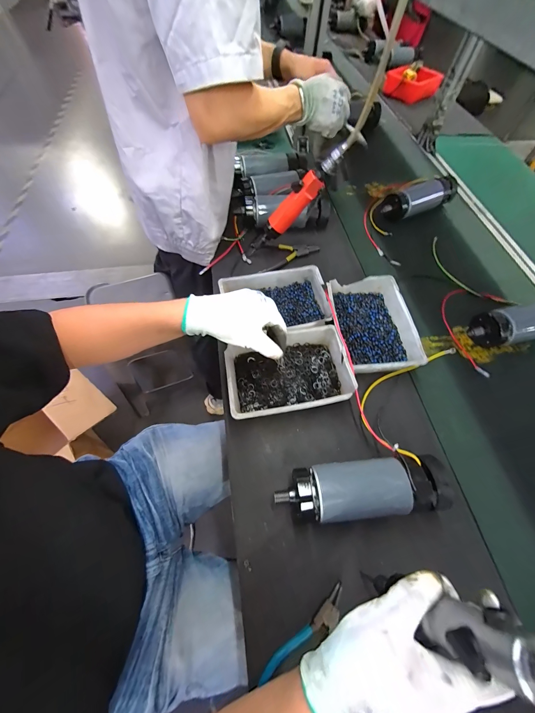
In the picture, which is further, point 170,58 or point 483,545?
point 170,58

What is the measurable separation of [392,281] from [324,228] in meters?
0.258

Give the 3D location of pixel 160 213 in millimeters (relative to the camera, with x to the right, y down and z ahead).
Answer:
(-222, -296, 564)

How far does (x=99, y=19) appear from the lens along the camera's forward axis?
390mm

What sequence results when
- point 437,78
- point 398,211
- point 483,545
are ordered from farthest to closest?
point 437,78, point 398,211, point 483,545

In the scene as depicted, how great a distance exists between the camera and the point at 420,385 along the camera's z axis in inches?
20.06

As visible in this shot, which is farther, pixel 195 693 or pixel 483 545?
pixel 195 693

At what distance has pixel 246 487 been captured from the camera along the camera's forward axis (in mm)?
412

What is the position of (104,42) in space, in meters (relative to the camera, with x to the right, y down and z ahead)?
(-0.244, -0.470, 0.408)

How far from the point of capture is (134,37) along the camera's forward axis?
39.7 centimetres

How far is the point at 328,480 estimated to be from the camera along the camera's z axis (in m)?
0.368

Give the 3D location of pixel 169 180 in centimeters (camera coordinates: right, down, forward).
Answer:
(-18.8, -33.8, 52.4)

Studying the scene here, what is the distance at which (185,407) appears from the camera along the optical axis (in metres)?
1.304

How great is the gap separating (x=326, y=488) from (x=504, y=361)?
491mm

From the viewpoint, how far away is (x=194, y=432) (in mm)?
613

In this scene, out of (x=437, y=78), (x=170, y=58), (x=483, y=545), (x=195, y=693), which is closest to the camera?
(x=483, y=545)

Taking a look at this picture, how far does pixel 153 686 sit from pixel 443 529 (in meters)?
0.480

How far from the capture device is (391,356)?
0.508m

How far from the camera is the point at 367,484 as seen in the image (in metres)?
0.363

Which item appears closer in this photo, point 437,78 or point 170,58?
point 170,58

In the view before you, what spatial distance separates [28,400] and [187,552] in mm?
428

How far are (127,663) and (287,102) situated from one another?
3.069 feet

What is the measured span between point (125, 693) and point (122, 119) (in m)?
0.901
